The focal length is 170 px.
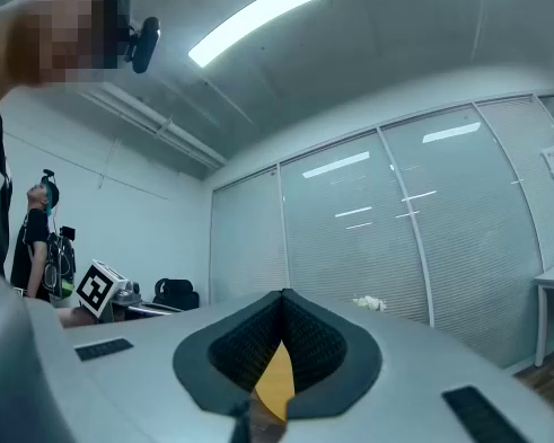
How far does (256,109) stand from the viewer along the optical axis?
7.255ft

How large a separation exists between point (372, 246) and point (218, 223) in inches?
68.06

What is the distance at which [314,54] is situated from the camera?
1.536 m

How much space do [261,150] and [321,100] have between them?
0.951m

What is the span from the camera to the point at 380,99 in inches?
52.84

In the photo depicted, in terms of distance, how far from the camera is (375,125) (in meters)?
1.325

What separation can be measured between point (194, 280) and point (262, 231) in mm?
1095

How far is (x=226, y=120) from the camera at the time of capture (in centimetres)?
231.6

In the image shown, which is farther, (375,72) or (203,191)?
(203,191)

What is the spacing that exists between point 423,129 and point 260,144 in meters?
1.793

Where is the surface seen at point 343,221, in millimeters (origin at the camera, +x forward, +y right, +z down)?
(1360, 553, 5)

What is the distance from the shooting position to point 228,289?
1801 millimetres

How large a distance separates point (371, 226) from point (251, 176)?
1422 mm

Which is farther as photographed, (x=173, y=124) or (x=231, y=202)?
(x=231, y=202)

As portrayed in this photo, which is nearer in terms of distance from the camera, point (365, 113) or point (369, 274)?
point (369, 274)

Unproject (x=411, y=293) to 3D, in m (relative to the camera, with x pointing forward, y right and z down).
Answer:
(0.983, 0.945, 0.533)

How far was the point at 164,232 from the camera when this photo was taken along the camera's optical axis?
1804 mm

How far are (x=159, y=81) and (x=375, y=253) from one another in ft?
10.181

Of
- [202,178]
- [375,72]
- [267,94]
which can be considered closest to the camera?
[375,72]

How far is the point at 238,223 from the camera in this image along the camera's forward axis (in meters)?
1.924

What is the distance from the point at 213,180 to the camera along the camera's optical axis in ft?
7.600

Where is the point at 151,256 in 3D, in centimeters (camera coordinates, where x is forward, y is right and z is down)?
(163.5, -136.9, 40.3)

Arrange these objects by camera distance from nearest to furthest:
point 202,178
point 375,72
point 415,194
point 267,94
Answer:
point 415,194
point 375,72
point 267,94
point 202,178
